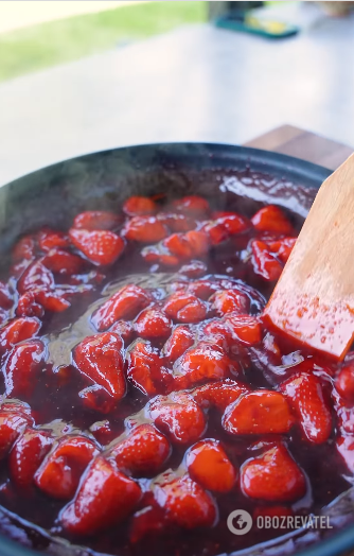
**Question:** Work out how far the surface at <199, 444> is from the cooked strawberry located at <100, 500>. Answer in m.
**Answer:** 0.049 m

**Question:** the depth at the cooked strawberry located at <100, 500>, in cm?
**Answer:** 29.5 cm

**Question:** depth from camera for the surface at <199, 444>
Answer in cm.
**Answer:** 32.1 cm

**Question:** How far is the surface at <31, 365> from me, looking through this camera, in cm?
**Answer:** 36.0 cm

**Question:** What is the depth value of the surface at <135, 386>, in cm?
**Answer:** 35.1 cm

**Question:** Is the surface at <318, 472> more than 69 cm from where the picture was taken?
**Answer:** no

